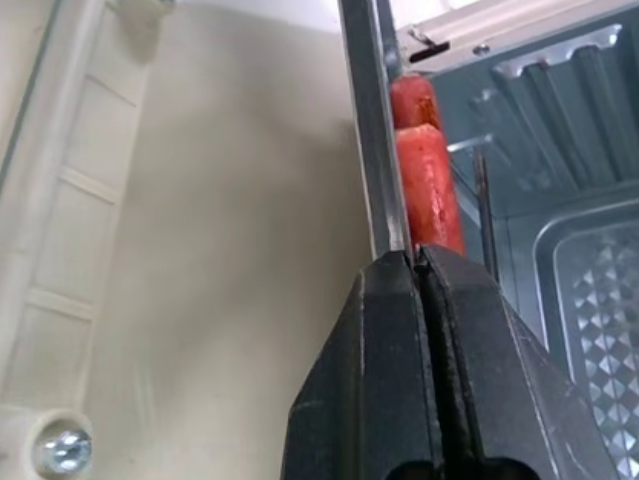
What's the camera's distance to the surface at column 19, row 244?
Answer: Roughly 11.7 centimeters
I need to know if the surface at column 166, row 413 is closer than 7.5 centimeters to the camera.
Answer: Nope
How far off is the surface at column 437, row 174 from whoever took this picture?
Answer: Roughly 12.1 centimeters
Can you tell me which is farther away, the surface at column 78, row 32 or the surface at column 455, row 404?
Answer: The surface at column 78, row 32
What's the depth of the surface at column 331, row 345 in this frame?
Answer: Roughly 7.3 centimeters
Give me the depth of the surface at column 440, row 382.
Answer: Roughly 6.8 centimeters
